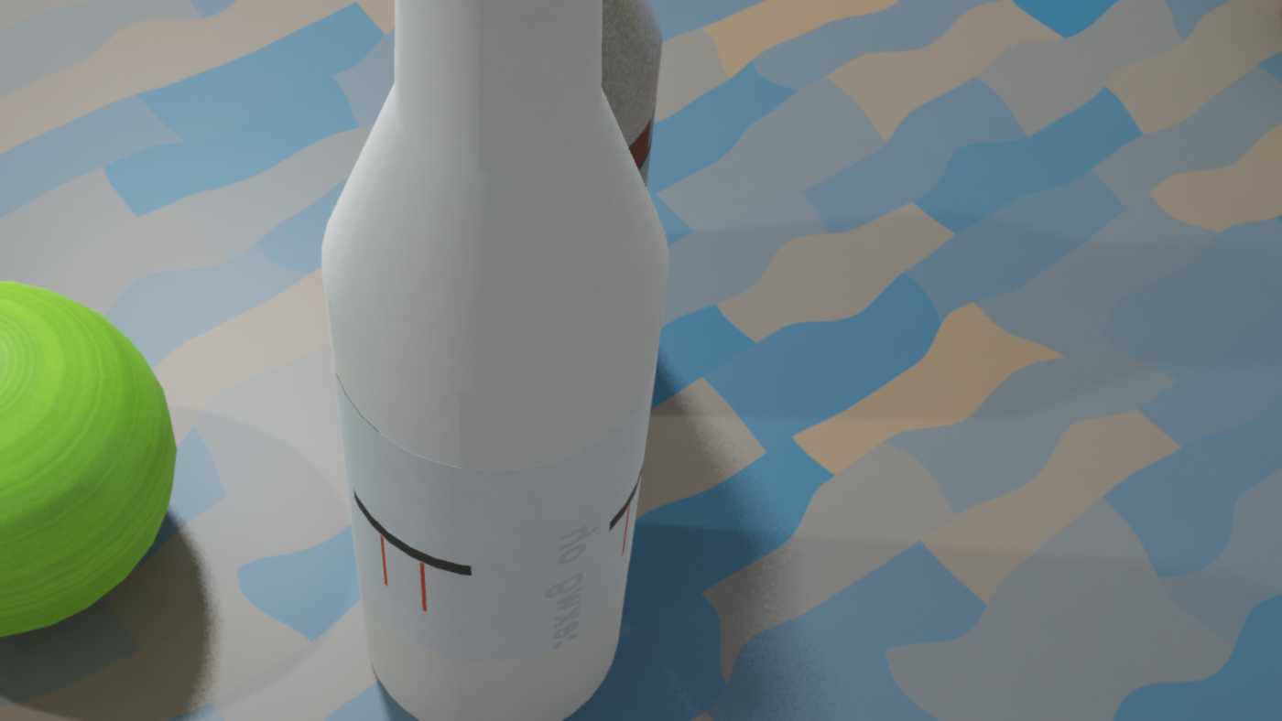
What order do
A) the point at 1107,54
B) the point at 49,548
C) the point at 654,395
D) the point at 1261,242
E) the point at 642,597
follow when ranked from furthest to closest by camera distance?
the point at 1107,54
the point at 1261,242
the point at 654,395
the point at 642,597
the point at 49,548

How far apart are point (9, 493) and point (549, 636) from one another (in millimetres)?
113

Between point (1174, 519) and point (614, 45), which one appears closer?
point (614, 45)

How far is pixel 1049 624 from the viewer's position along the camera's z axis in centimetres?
42.7

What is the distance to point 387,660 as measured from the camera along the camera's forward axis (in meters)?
0.389

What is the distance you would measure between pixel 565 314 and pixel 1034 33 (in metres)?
0.313

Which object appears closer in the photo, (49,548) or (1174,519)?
(49,548)

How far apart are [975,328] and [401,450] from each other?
21.8cm

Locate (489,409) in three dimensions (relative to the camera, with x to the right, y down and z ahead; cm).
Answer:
(-2.5, 0.8, 29.1)

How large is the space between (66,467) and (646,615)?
139mm

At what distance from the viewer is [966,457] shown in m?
0.454

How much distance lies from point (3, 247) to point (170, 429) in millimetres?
111

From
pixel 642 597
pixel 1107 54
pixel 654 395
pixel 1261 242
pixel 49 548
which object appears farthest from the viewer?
pixel 1107 54

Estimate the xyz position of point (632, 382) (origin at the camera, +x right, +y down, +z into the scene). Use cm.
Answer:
(-0.2, 0.4, 30.7)

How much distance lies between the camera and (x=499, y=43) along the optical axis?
0.801ft

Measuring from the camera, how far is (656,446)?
0.449 m

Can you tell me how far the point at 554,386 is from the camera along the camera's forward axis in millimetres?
289

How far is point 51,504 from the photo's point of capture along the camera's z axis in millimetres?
360

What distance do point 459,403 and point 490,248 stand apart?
3.1 centimetres

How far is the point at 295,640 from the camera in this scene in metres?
0.410

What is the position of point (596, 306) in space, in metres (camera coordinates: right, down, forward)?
(-0.007, -0.009, 0.285)

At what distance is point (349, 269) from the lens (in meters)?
0.289

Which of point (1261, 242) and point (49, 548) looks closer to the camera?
point (49, 548)
